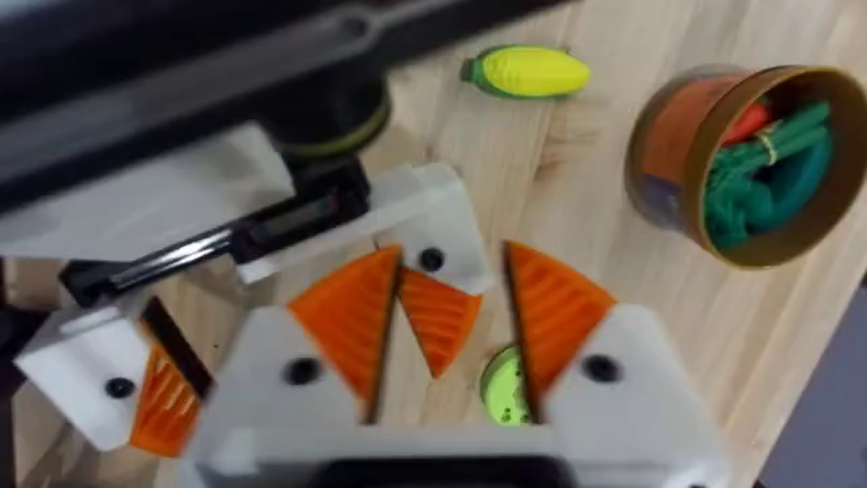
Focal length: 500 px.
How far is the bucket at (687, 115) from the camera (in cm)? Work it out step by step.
Actual size ≈ 13.6 cm
Edge pixels: (746, 71), (746, 267)
Size in the image = 267 − 71 = 196 px
Depth = focal length × actual size / size in the image = 500 × 13.6 / 196 = 34.7 cm
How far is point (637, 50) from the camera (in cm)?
37.7
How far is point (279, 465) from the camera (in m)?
0.110
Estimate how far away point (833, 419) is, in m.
1.295
